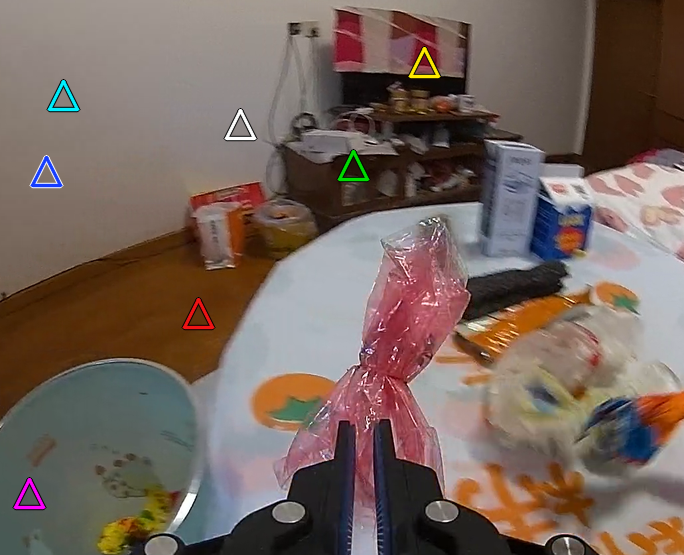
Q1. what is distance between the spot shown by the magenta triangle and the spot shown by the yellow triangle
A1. 2.51 metres

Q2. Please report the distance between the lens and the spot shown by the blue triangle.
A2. 1.48 metres

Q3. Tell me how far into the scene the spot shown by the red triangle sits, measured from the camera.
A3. 1.48 metres

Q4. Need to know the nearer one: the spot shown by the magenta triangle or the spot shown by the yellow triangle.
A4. the spot shown by the magenta triangle

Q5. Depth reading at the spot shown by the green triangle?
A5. 1.87 metres

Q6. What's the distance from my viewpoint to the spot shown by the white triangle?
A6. 1.94 metres

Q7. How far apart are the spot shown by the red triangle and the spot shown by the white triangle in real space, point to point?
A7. 1.03 metres

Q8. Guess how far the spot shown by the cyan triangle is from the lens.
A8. 1.39 metres

